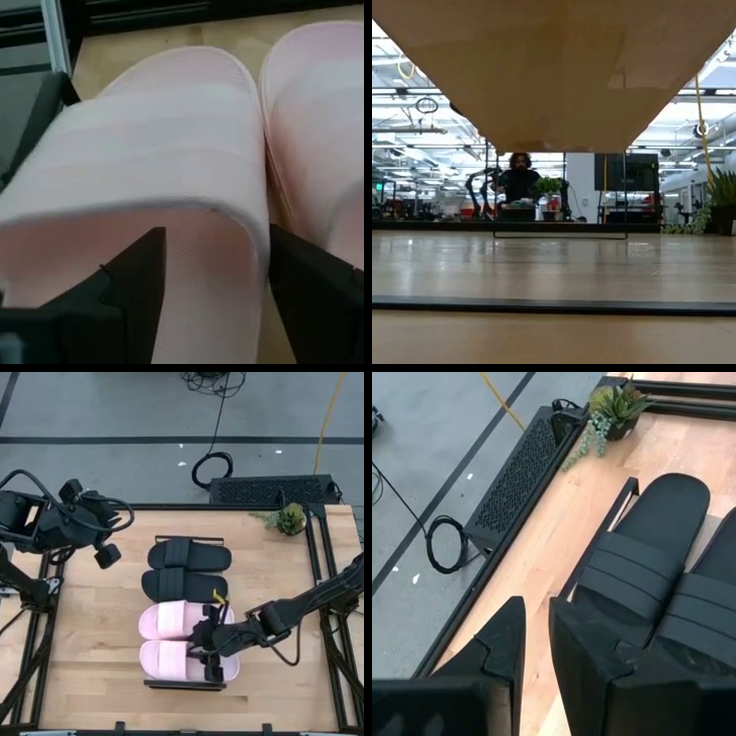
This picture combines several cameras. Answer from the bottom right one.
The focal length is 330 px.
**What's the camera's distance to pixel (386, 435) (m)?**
It's about 2.477 m away.

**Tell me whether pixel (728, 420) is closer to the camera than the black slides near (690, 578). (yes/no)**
No

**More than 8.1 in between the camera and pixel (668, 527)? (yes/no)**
Yes

